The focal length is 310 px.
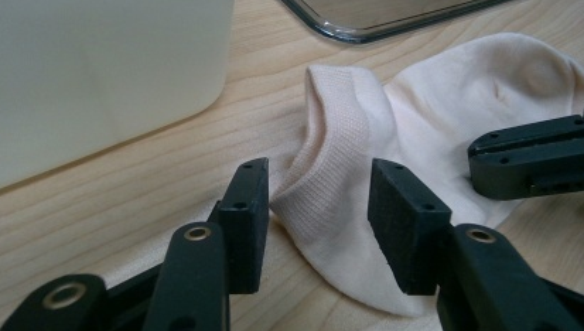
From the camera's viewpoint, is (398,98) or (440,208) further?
(398,98)

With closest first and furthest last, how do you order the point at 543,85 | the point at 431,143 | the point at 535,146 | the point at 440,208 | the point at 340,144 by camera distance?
the point at 440,208 → the point at 340,144 → the point at 535,146 → the point at 431,143 → the point at 543,85

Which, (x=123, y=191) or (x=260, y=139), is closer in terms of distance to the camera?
(x=123, y=191)

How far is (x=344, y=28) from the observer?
19.5cm

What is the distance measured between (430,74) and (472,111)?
30 millimetres

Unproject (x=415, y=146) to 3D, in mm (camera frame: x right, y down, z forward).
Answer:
(56, -9, 139)

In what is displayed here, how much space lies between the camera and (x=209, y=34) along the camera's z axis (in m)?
0.10

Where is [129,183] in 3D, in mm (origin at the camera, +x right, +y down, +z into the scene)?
(-60, 7, 112)

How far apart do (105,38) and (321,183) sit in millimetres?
71

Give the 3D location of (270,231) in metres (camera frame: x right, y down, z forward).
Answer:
(-0.007, 0.023, 0.106)

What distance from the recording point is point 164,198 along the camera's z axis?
11.2cm

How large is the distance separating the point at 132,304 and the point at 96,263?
0.150ft

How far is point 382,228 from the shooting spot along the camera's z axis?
0.09m

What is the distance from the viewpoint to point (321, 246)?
0.346ft

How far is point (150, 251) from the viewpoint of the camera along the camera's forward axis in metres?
0.10

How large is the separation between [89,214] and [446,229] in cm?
10.9

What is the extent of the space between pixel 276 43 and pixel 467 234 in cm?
14.8

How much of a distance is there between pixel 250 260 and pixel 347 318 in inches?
1.98

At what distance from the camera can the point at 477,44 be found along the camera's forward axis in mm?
168

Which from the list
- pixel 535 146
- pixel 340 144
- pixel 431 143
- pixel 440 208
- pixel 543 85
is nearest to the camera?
pixel 440 208

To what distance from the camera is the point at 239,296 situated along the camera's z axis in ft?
0.33

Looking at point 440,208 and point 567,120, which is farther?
point 567,120

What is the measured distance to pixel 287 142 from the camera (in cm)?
13.8
